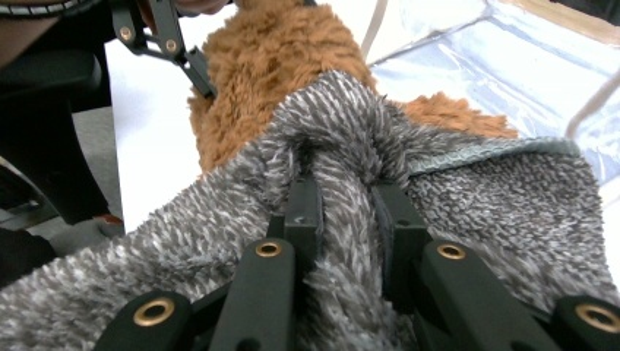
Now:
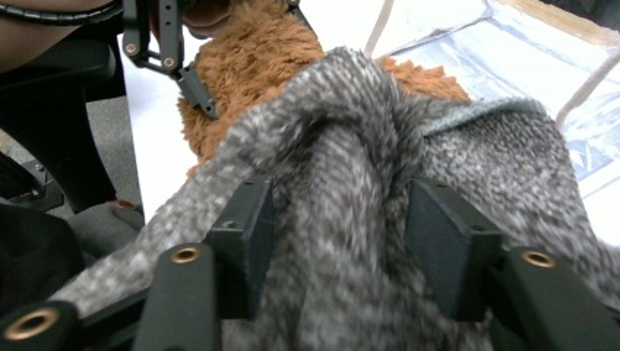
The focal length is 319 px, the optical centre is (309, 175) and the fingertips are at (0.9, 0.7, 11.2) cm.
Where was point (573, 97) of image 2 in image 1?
[587, 104]
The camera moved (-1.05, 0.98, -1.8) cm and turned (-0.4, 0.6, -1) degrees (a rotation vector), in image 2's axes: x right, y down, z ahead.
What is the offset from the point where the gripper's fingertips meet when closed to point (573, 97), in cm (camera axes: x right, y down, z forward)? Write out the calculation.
In image 1: (587, 104)
Lens distortion: small, but the parallax is too slight for a reliable depth
Depth by eye ≈ 17.3 cm
Right of the camera ≈ 14.5 cm
Down from the camera ≈ -4.3 cm
Offset = (right, down, depth) − fingertips = (14.5, -4.3, 17.3) − (0.9, 0.7, 11.2) = (13.6, -5.0, 6.1) cm
Between the fingers? no
